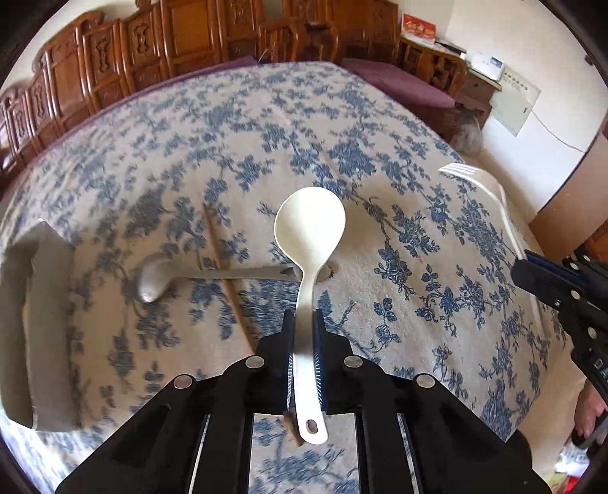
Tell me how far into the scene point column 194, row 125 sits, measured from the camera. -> 10.8in.
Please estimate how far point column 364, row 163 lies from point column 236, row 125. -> 6.9in.
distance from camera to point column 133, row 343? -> 5.3in.
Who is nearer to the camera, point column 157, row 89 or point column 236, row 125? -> Point column 236, row 125.
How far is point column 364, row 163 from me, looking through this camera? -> 9.5in.
